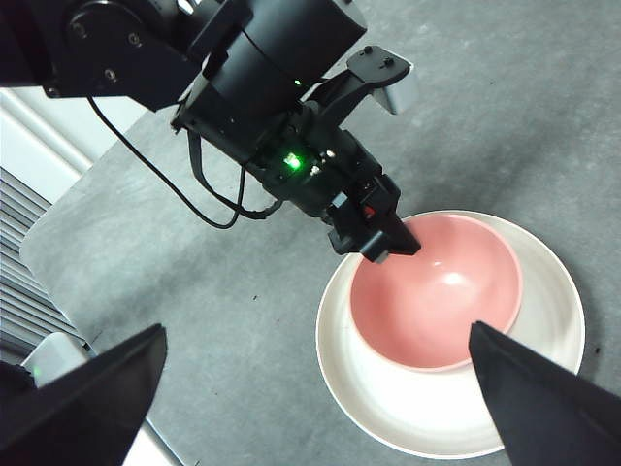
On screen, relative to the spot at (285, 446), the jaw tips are higher.
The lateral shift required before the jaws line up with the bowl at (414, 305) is 81mm to the right.
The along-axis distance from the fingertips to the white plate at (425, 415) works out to 148mm.
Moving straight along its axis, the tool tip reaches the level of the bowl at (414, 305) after 217mm.
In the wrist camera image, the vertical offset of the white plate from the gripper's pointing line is 171mm down.
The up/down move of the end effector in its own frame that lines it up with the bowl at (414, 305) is 119mm down.
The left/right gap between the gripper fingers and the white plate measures 78mm to the right.
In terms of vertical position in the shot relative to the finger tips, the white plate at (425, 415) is further down.
